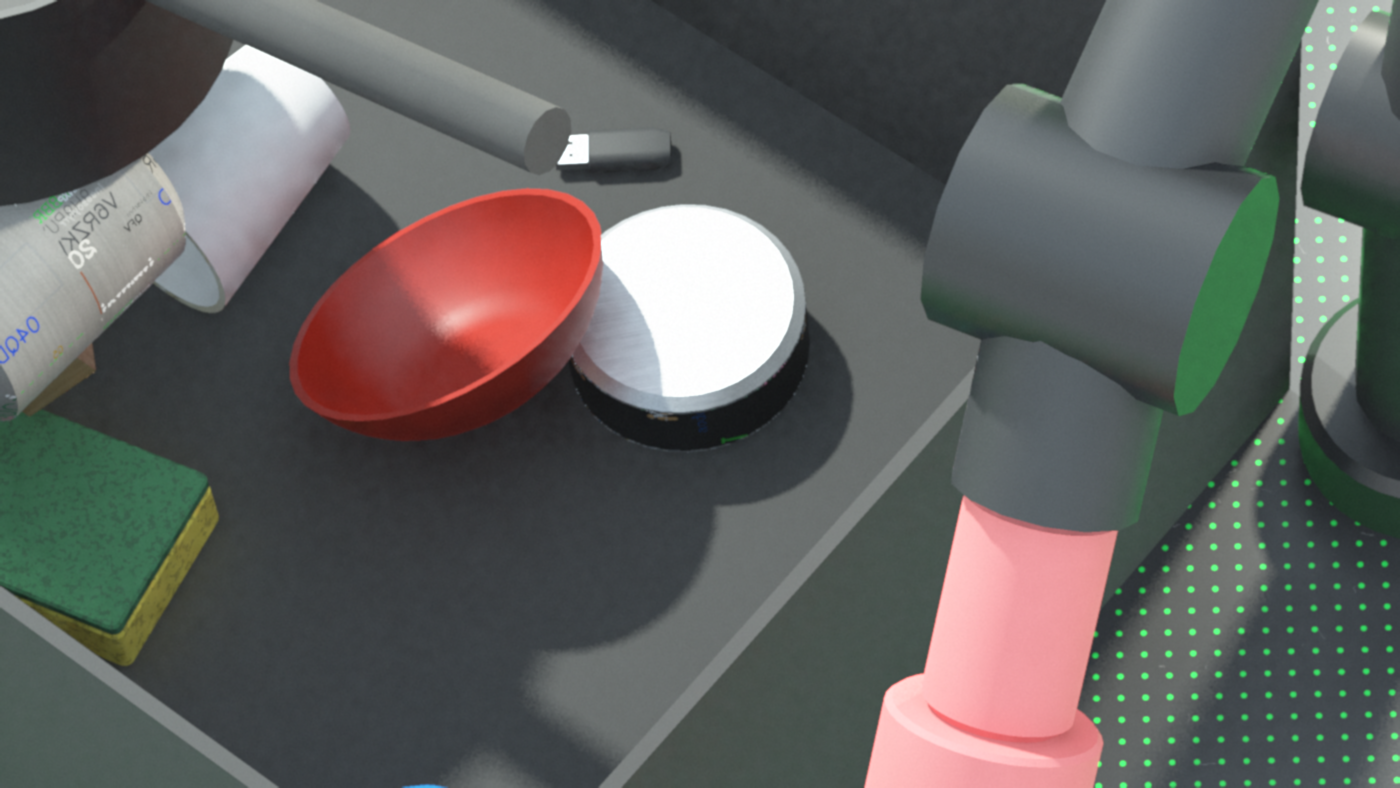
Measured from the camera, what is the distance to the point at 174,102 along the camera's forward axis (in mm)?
1754

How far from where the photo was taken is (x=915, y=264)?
188.0 centimetres

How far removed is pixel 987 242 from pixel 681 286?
47.7 cm

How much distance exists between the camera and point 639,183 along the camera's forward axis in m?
1.907

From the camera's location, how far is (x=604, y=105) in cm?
192.6

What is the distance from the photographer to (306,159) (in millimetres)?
1872

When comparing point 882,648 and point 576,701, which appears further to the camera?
point 576,701

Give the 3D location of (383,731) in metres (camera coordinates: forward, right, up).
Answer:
(1.799, -0.107, -0.114)

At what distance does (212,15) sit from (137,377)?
243 millimetres

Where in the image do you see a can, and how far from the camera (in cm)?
[692,330], 183.1 cm

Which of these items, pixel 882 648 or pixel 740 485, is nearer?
pixel 882 648

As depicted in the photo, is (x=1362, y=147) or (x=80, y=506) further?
(x=80, y=506)

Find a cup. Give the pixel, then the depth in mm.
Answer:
(245, 170), 1853 mm

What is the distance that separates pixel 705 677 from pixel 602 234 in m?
0.338

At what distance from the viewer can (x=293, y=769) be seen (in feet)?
5.886

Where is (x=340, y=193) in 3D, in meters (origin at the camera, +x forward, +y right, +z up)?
(1.915, -0.130, 0.072)

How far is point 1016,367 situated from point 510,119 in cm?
26.9

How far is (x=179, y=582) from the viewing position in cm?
183.2

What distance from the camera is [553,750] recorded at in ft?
5.873
